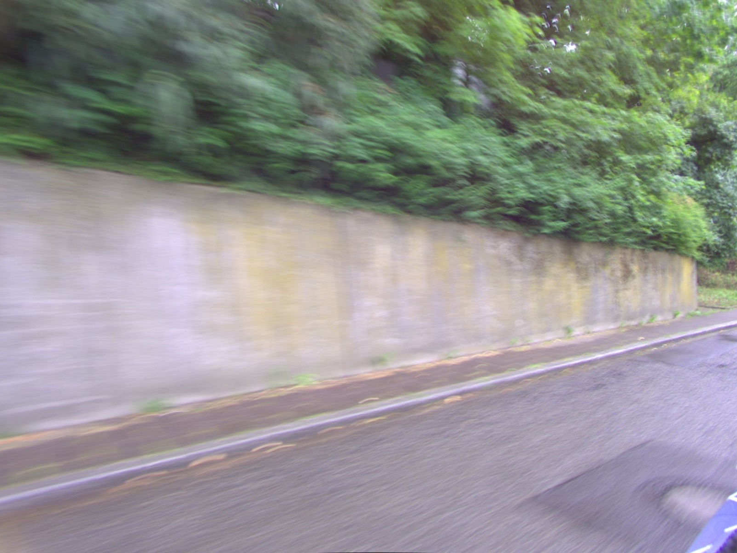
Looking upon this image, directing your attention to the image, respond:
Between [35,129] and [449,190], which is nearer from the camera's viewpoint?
[35,129]

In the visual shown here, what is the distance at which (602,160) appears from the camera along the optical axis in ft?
33.6

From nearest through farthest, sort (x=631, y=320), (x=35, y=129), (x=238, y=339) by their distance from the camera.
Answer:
(x=35, y=129), (x=238, y=339), (x=631, y=320)

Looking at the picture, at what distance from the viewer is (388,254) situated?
6.55 m

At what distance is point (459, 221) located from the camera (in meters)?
7.42

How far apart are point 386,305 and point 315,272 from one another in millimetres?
1230

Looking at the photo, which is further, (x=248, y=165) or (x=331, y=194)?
(x=331, y=194)

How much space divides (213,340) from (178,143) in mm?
2018

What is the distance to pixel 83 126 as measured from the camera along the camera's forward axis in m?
4.04

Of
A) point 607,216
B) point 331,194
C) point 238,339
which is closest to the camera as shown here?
point 238,339

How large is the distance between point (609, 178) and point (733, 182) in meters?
14.4

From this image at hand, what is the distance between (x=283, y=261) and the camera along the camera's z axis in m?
5.54

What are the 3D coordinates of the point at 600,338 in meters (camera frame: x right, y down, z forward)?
(4.70, 1.19, 9.18)

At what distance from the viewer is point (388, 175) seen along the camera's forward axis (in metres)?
6.40

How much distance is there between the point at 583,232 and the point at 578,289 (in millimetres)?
1275

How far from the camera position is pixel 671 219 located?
37.1 feet

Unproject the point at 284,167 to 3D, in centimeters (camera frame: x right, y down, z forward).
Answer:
(-104, -130, 569)

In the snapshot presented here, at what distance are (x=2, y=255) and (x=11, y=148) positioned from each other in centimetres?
89

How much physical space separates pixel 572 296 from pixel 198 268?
7632 mm

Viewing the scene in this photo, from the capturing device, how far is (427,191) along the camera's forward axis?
6.81m

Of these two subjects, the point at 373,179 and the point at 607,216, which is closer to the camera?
the point at 373,179

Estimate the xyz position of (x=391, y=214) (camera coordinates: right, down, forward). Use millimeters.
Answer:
(333, -869, 6578)

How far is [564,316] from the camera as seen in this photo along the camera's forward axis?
9.29m
